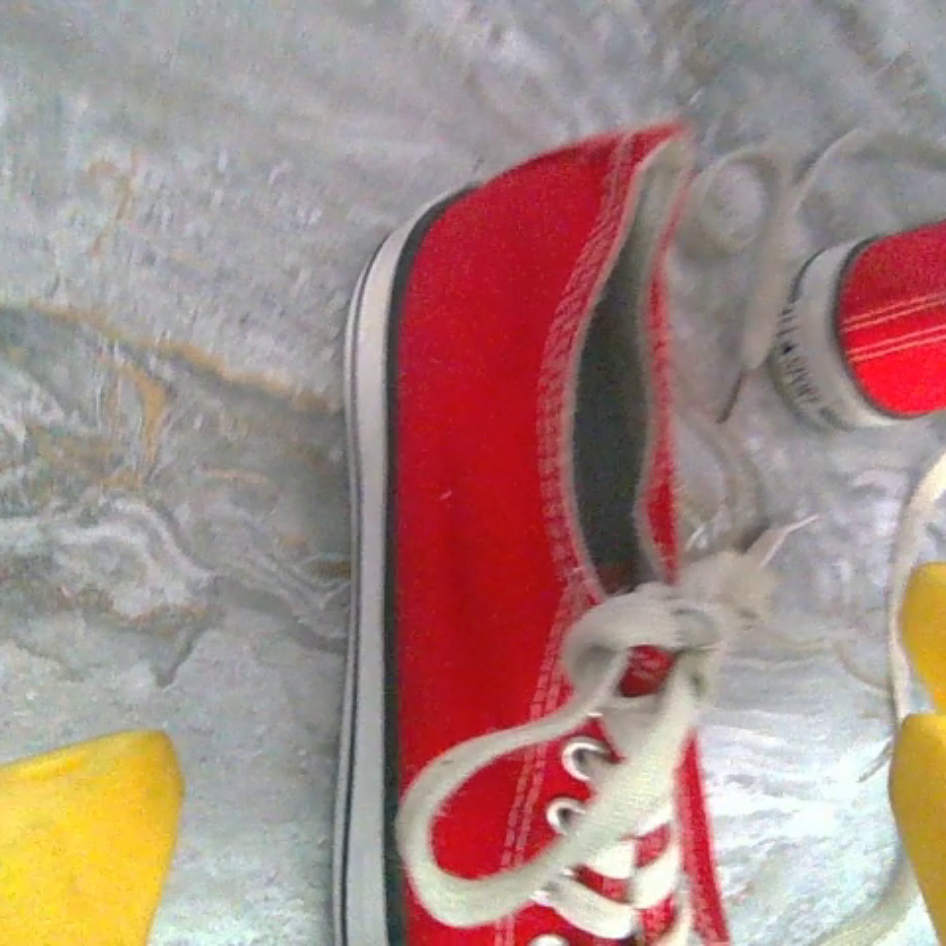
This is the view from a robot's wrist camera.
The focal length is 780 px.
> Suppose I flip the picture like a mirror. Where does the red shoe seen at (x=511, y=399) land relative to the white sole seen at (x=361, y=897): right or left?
Left.
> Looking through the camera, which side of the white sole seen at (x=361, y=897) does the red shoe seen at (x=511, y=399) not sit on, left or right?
Left.
